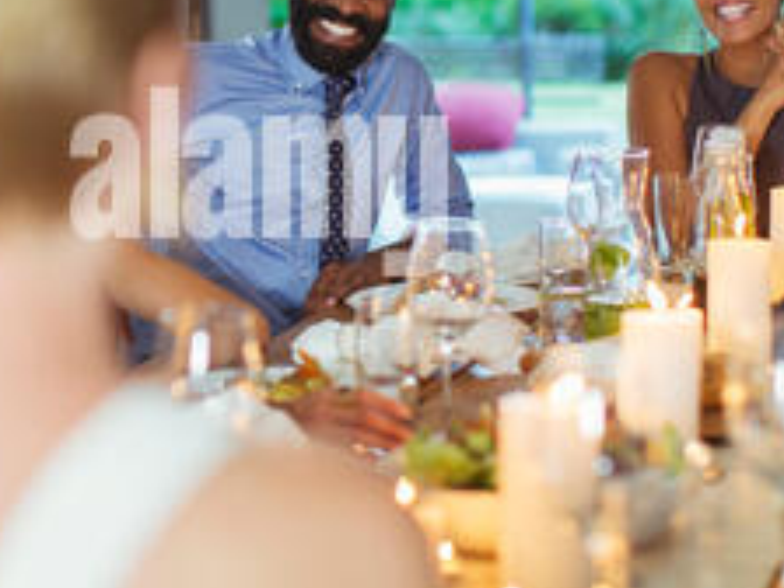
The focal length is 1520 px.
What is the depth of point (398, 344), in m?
1.915
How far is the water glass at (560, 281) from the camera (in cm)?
191.2
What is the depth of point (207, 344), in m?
1.202
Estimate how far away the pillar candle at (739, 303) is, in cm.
177.0
